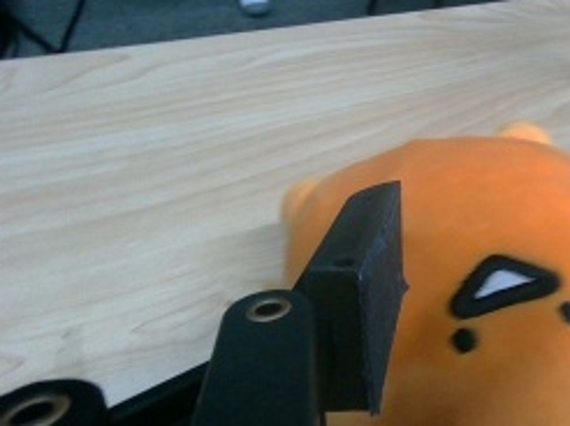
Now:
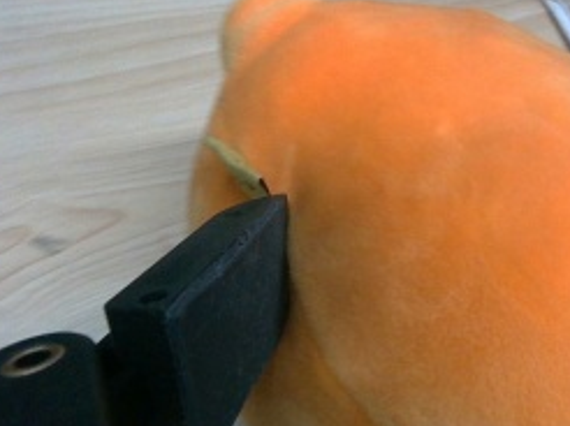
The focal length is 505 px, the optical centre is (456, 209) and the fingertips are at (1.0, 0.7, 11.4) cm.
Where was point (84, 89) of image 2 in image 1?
[246, 186]
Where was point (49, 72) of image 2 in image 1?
[222, 174]
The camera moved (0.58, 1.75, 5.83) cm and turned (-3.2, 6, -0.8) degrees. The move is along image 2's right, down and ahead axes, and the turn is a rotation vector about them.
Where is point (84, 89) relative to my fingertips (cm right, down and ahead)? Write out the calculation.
In image 1: (246, 186)
Lens distortion: small
Corrected for the turn = (246, 186) rotated by (3.2, -6, 0.8) degrees = (180, 152)
Shift in x = 180 - 84 = 96 px
Pixels from centre = 180 - 456 = -276 px
Depth = (focal length * move right - pixels from centre * move ahead) / shift = (505 * 0.58 - (-276) * 5.83) / 96 = (292.9 - (-1609.08)) / 96 = 1901.98 / 96 = 19.8 cm
Right of the camera: about -14.8 cm
Down from the camera: about -4.8 cm
Offset = (right, down, depth) - fingertips = (-14.8, -4.8, 19.8) - (1.0, 0.7, 11.4) = (-15.8, -5.5, 8.4) cm
Between the fingers? no
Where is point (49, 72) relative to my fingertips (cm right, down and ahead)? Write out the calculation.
In image 1: (222, 174)
Lens distortion: small
Corrected for the turn = (222, 174) rotated by (3.2, -6, 0.8) degrees = (153, 139)
Shift in x = 153 - 49 = 104 px
Pixels from centre = 153 - 456 = -303 px
Depth = (focal length * move right - pixels from centre * move ahead) / shift = (505 * 0.58 - (-303) * 5.83) / 104 = (292.9 - (-1766.49)) / 104 = 2059.39 / 104 = 19.8 cm
Right of the camera = (x - centre x) * depth / focal length = (49 - 456) * 19.8 / 505 = -16.0 cm
Down from the camera = (y - centre y) * depth / focal length = (72 - 209) * 19.8 / 505 = -5.4 cm
Offset = (right, down, depth) - fingertips = (-16.0, -5.4, 19.8) - (1.0, 0.7, 11.4) = (-17.0, -6.1, 8.4) cm
Between the fingers? no
